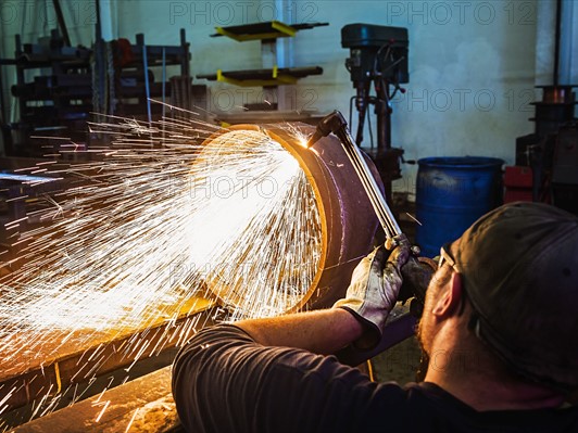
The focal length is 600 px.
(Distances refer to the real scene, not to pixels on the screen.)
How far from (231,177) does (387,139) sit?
3.35 meters

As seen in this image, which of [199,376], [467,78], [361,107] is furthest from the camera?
[467,78]

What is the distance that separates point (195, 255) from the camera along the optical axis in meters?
2.45

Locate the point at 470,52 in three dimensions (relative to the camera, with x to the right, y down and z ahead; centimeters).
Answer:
(185, -167, 616)

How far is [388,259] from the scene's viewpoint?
1.70 meters

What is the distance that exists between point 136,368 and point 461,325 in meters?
2.67

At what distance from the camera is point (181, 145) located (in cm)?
246

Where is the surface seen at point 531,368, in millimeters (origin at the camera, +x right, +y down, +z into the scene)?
(447, 280, 1117)

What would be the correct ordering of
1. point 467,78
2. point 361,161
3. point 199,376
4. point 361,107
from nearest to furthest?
point 199,376, point 361,161, point 361,107, point 467,78

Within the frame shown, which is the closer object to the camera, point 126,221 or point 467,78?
point 126,221

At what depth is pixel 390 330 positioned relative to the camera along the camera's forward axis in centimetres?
207

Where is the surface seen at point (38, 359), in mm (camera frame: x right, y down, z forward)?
(-755, 432, 1796)

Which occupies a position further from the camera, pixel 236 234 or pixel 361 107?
pixel 361 107

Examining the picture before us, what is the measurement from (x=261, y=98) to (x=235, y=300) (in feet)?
18.5

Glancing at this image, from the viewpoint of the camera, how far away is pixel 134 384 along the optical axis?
1802 millimetres

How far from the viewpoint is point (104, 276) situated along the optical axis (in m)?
2.52

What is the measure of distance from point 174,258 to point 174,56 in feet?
15.8

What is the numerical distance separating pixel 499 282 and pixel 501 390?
21cm

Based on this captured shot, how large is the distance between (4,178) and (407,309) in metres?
3.29

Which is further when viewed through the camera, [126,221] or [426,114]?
[426,114]

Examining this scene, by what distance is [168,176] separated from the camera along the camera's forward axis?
2.80m

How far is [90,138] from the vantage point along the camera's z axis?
191 inches

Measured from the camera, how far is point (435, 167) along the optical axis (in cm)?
503
